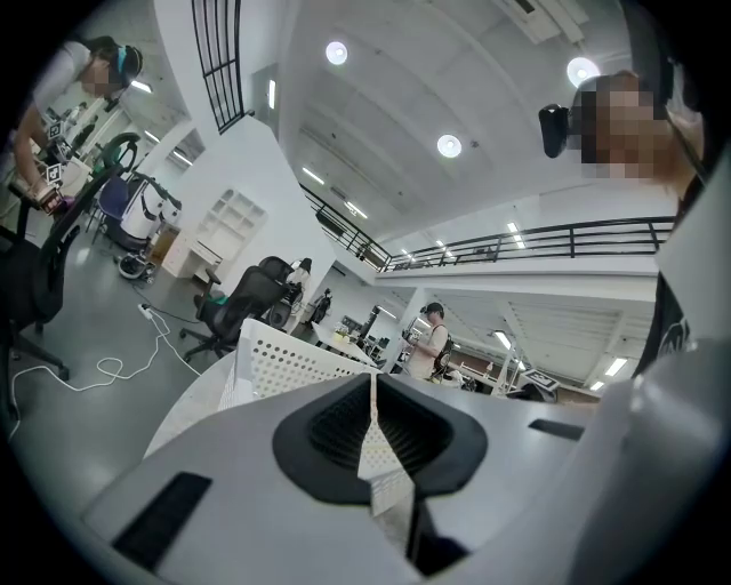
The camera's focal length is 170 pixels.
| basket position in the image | x=286, y=366 |
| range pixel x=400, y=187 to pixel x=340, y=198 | 3.40 m |
